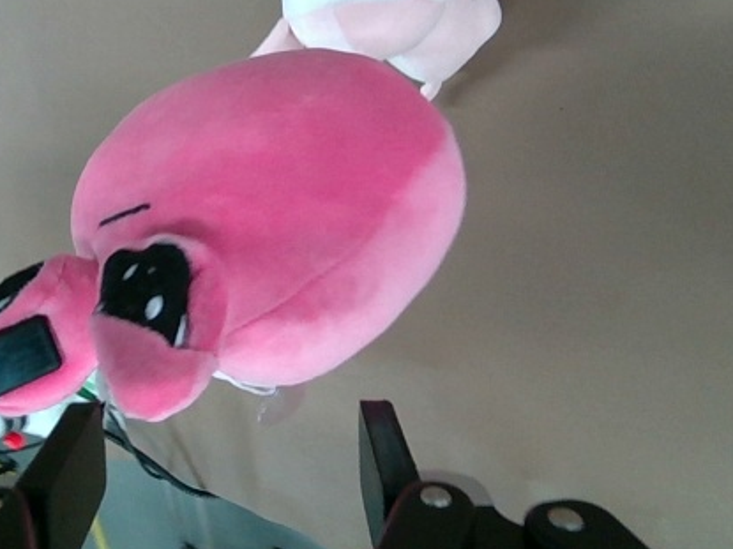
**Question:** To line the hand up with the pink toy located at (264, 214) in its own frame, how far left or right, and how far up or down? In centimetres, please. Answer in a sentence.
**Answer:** In gripper coordinates, pointing the fingers straight at the pink toy located at (264, 214) calls for a shift of 0.8 centimetres right and 3.9 centimetres up.

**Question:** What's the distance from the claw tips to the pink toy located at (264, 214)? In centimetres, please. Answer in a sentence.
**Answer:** The pink toy located at (264, 214) lies roughly 9.0 centimetres from the fingertips.

